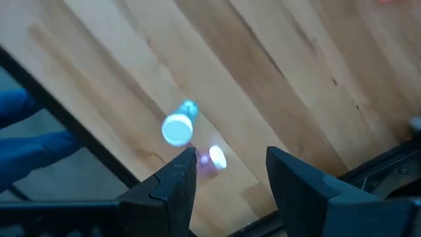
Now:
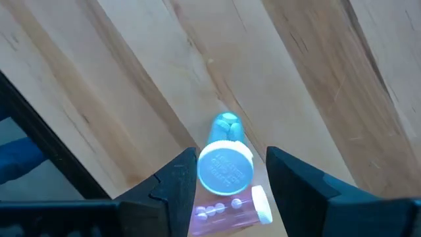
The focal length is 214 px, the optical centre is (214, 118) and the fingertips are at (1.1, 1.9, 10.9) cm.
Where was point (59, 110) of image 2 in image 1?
[85, 111]
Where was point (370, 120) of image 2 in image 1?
[280, 97]
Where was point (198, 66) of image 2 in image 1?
[165, 73]
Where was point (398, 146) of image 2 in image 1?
[302, 112]
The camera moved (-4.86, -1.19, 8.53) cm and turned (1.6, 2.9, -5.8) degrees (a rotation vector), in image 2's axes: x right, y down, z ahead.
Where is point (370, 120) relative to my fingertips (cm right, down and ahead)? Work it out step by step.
Same point in image 1: (280, 97)
Lens distortion: small
Without the rotation = (280, 97) rotated by (-1.6, -2.9, 5.8) degrees = (270, 109)
Shift in x = 270 - 370 = -100 px
Pixels from centre = 270 - 214 = 56 px
Depth = (focal length * move right - pixels from centre * move ahead) / shift = (214 * (-4.86) - 56 * 8.53) / (-100) = (-1040.04 - 477.68) / (-100) = -1517.72 / (-100) = 15.2 cm
Right of the camera = (x - centre x) * depth / focal length = (370 - 214) * 15.2 / 214 = 11.1 cm
Down from the camera = (y - centre y) * depth / focal length = (120 - 118) * 15.2 / 214 = 0.1 cm
From the fingertips = (right, down, depth) - fingertips = (11.1, 0.1, 15.2) - (1.1, 1.9, 10.9) = (10.0, -1.8, 4.3) cm
Between the fingers? no
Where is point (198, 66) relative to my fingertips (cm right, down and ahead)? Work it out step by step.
Same point in image 1: (165, 73)
Lens distortion: small
Without the rotation = (165, 73) rotated by (-1.6, -2.9, 5.8) degrees = (158, 73)
Shift in x = 158 - 198 = -40 px
Pixels from centre = 158 - 214 = -56 px
Depth = (focal length * move right - pixels from centre * move ahead) / shift = (214 * (-4.86) - (-56) * 8.53) / (-40) = (-1040.04 - (-477.68)) / (-40) = -562.36 / (-40) = 14.1 cm
Right of the camera = (x - centre x) * depth / focal length = (198 - 214) * 14.1 / 214 = -1.1 cm
Down from the camera = (y - centre y) * depth / focal length = (66 - 118) * 14.1 / 214 = -3.4 cm
From the fingertips = (right, down, depth) - fingertips = (-1.1, -3.4, 14.1) - (1.1, 1.9, 10.9) = (-2.2, -5.3, 3.2) cm
Between the fingers? no
